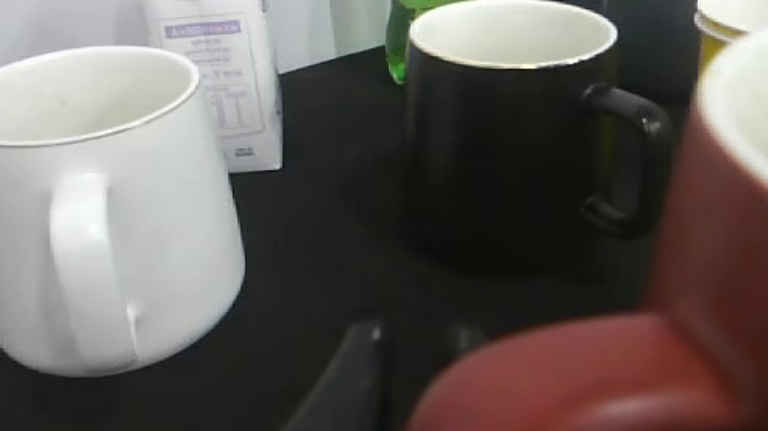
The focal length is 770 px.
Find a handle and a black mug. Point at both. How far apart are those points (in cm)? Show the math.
Handle: at (102, 322), depth ≈ 20.7 cm
Black mug: at (511, 96), depth ≈ 27.1 cm
Difference across the image ≈ 13.7 cm
Depth difference = 27.1 - 20.7 = 6.4 cm
Distance = √(difference across the image² + depth difference²) = √(13.7² + 6.4²) = 15.1 cm
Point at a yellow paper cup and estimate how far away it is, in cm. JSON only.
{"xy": [746, 3], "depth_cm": 35.0}
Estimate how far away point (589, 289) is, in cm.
28.7
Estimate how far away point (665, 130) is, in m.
0.26
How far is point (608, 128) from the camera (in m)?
0.29
